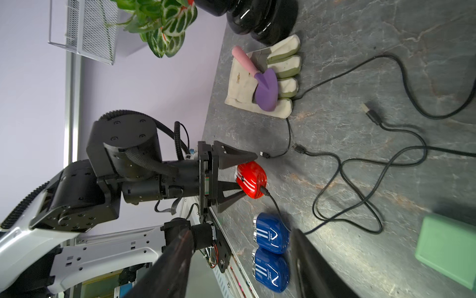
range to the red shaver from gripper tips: 0.17 m
